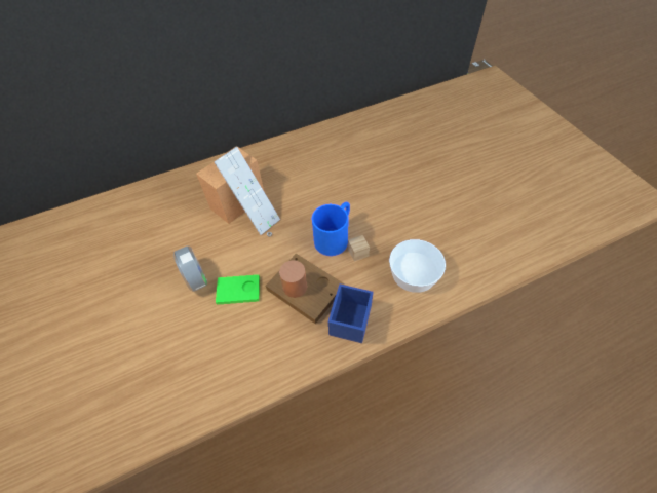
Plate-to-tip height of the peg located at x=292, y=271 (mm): 57 mm
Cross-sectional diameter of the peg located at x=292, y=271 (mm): 46 mm
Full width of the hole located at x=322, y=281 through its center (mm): 24 mm
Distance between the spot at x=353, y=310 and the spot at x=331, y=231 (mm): 155 mm
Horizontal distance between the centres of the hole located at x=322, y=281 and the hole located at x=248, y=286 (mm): 145 mm
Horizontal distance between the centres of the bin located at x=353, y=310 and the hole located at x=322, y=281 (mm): 89 mm
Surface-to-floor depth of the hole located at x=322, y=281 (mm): 7 mm
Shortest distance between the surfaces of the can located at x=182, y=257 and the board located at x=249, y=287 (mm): 17 mm
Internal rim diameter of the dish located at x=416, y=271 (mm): 102 mm
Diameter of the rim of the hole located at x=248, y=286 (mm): 26 mm
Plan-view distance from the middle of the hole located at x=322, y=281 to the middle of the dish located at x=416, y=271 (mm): 184 mm
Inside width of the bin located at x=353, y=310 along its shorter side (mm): 54 mm
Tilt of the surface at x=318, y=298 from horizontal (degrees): 0°
